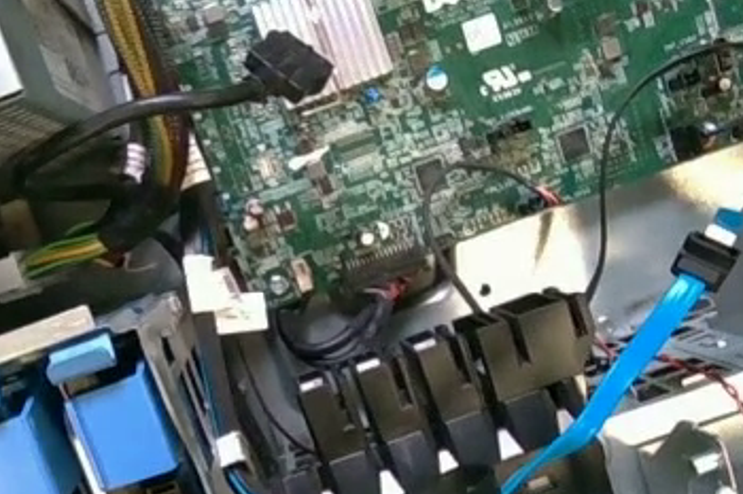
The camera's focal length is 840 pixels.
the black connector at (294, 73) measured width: 25 mm.
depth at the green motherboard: 332 mm.
